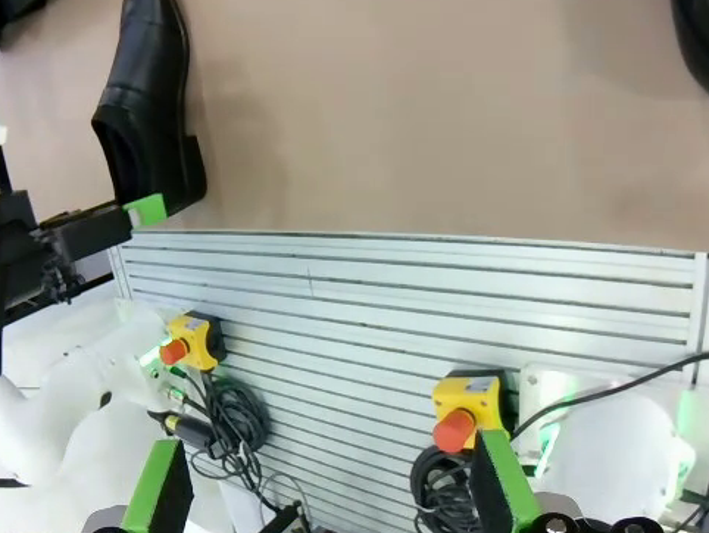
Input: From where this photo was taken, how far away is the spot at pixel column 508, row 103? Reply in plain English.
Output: Roughly 14 inches.
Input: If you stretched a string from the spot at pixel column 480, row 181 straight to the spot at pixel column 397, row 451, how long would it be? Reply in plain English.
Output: My estimate is 19 inches.
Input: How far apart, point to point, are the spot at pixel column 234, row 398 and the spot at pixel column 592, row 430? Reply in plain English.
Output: Somewhere around 24 inches.
